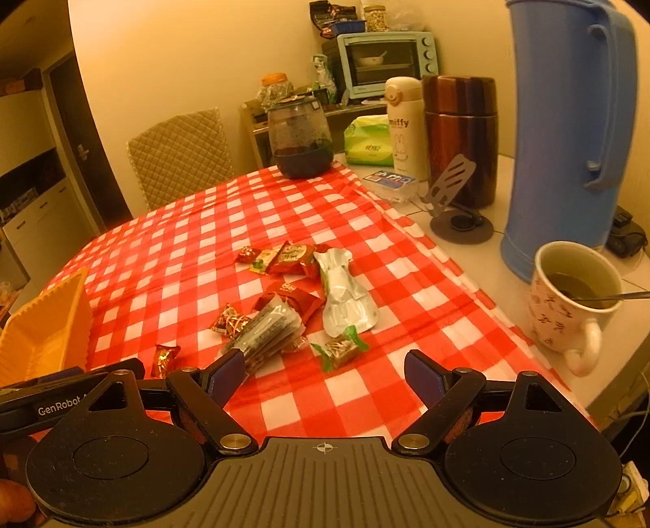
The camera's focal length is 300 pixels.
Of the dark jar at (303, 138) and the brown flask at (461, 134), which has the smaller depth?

the brown flask

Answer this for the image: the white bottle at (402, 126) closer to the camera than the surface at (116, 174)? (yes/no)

yes

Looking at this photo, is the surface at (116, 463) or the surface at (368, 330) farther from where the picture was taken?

the surface at (368, 330)

